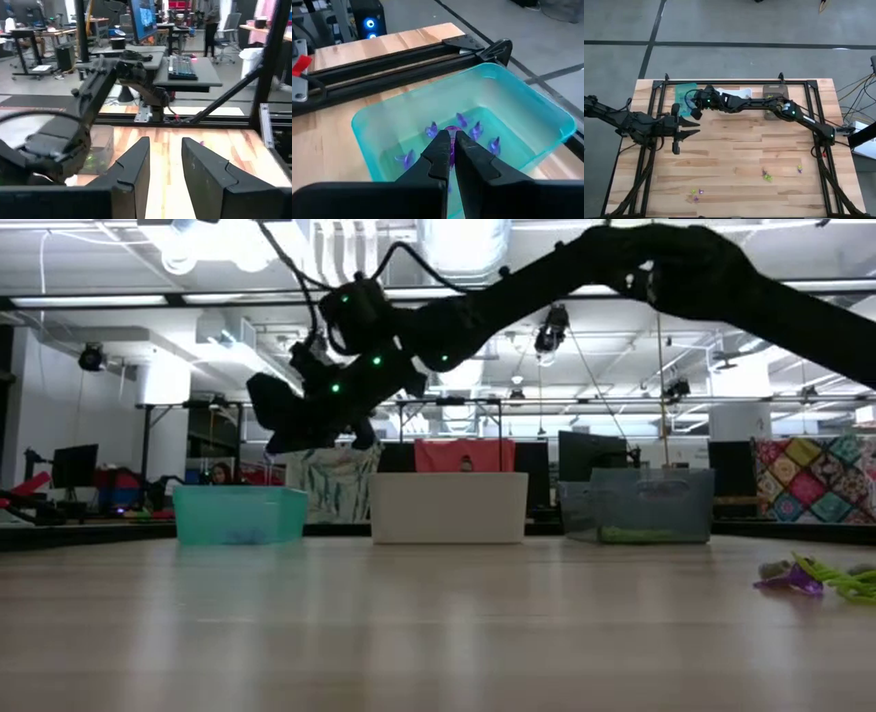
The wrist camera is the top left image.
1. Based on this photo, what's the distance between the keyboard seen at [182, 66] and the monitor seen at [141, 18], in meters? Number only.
0.35
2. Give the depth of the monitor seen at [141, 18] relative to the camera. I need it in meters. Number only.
1.03
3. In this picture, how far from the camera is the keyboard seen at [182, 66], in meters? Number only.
1.16
